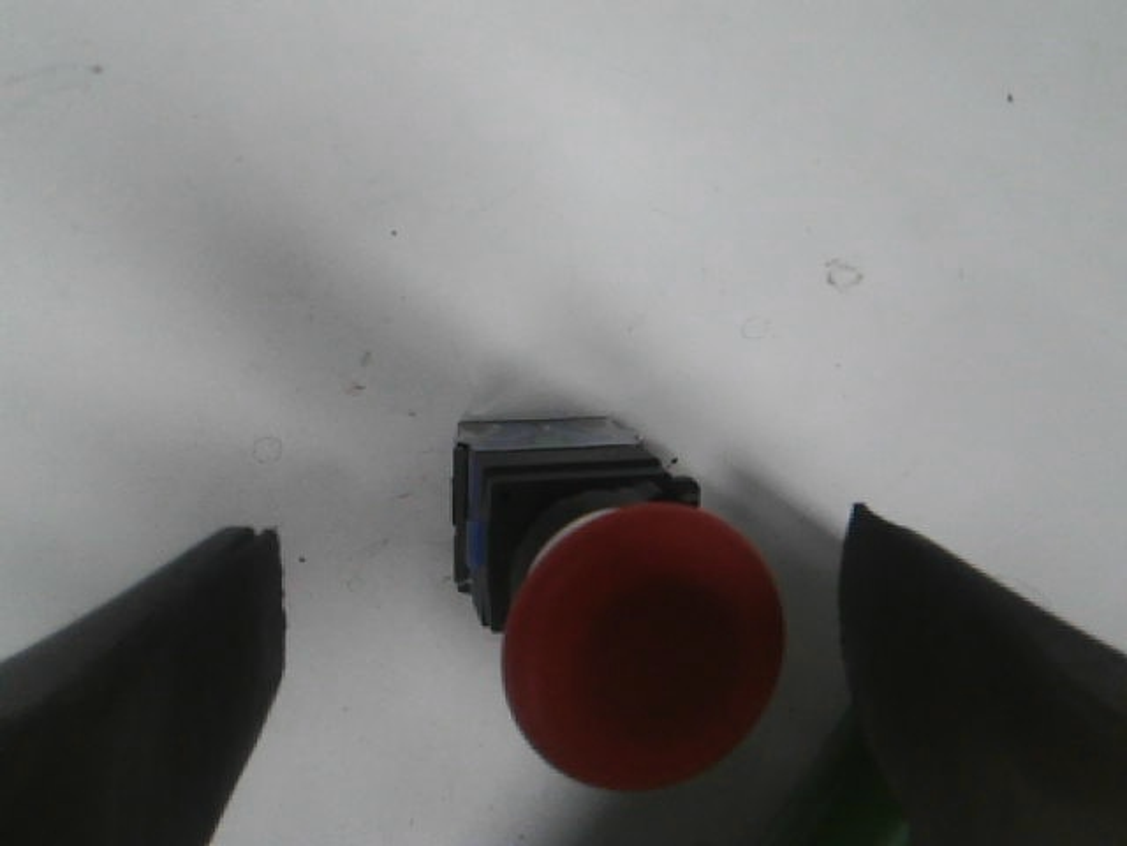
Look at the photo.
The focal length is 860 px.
Q1. Do you know how wide the red button is? I need it in meters.
A1. 0.038 metres

